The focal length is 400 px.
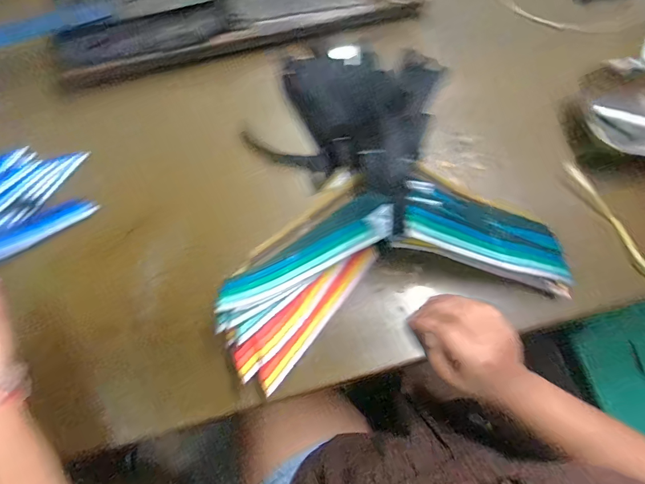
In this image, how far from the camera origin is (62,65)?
1.712ft

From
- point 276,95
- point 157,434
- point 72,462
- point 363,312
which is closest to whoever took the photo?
point 72,462

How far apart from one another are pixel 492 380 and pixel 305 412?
25.1 centimetres

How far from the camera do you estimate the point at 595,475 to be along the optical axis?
1.116ft

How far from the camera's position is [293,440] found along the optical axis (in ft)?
1.637

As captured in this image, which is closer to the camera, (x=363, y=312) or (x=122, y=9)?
(x=122, y=9)

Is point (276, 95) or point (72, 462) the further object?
point (276, 95)

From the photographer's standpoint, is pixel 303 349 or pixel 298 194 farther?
pixel 298 194

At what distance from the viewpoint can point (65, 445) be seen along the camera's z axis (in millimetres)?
350

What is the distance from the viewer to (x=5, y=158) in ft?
1.575

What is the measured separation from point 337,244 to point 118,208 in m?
0.370

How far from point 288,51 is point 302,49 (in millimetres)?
19

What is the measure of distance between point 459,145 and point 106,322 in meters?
0.454

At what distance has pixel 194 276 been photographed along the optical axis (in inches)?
18.12

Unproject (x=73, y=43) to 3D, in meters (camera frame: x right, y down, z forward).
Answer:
(-0.330, -0.263, 0.518)

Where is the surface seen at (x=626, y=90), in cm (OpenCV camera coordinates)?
(36.6, -18.3, 49.2)

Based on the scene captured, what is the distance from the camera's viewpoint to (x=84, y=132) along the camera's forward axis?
1.817 feet

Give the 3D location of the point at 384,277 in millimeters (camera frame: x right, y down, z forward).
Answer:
(67, 39, 434)

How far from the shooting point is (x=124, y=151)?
576mm

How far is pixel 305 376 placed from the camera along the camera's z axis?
2.221 feet

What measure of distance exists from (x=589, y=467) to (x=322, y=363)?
41.7 centimetres

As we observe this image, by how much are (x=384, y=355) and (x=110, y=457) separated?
45.7cm

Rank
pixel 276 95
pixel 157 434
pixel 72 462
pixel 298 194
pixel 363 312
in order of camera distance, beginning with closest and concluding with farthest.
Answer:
pixel 72 462 < pixel 157 434 < pixel 298 194 < pixel 276 95 < pixel 363 312
